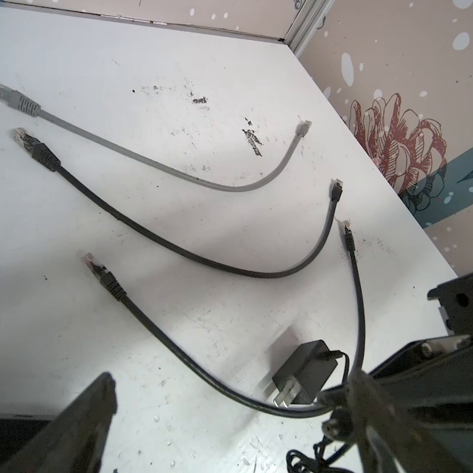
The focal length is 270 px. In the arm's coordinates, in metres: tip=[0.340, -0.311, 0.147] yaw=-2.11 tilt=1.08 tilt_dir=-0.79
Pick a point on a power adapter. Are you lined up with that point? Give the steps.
Power adapter: at (302, 375)
Going straight down, the gripper lands at: (148, 397)
Offset right in the image ~ 0.123 m
Offset up in the image ~ 0.015 m
Image right, in the arm's axes = (cos(yaw), sin(yaw)) = (cos(-2.11), sin(-2.11)) = (-0.513, -0.858)
Image up, in the arm's axes = (-sin(yaw), cos(yaw)) = (0.858, -0.513)
Move = offset right * image right + offset up * image up = 0.123 * (-0.513, -0.858) + 0.015 * (0.858, -0.513) = (-0.050, -0.113) m
Target = tip + move = (0.340, -0.311) + (-0.050, -0.113) = (0.290, -0.424) m
Length of the move = sqrt((-0.050)**2 + (-0.113)**2) = 0.124 m
Lined up (within 0.02 m)? 0.124 >= 0.02, so no
